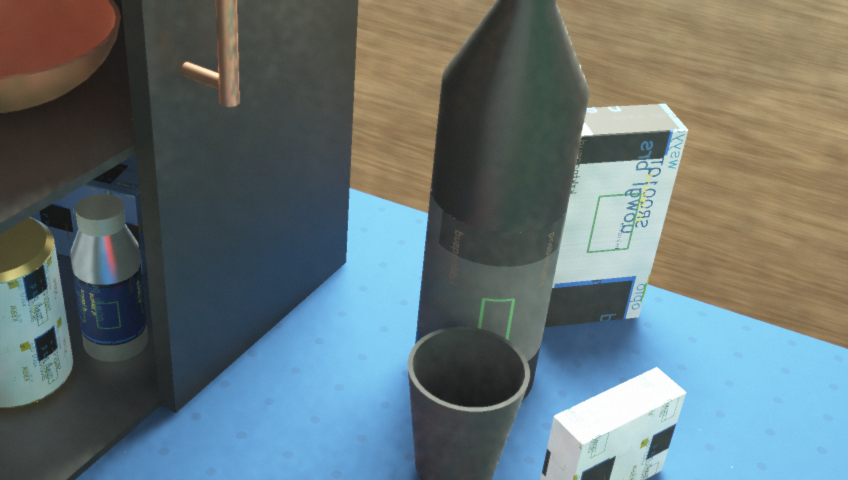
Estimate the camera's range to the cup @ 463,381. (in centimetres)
67.8
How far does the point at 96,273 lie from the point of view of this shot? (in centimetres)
67.9
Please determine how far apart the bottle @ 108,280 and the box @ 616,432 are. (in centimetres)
33.9
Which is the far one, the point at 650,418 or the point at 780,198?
point at 780,198
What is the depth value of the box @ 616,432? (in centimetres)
62.5
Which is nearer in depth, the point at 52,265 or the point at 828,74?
point at 52,265
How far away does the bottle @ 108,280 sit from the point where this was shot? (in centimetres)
68.4
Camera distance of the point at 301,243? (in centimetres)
76.4
